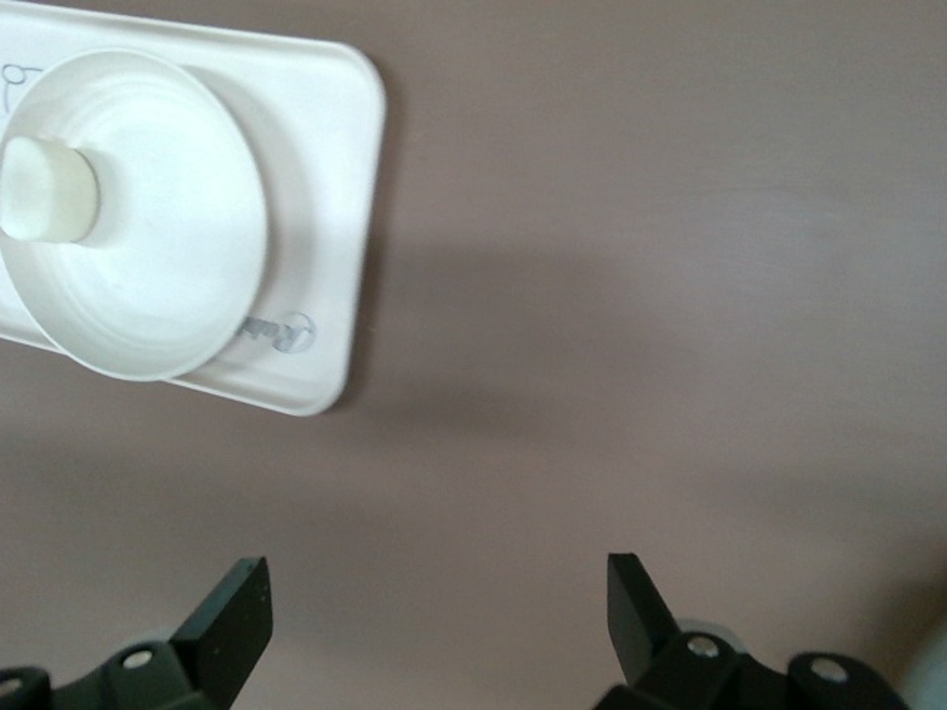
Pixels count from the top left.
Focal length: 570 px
- Is the robot hand farther left than the tray at 304,99?
- no
- Is the plate at 142,299 positioned on the left of my jaws?
- yes
- To land on the plate at 142,299, should the tray at 304,99 move up or down on screen?
- down
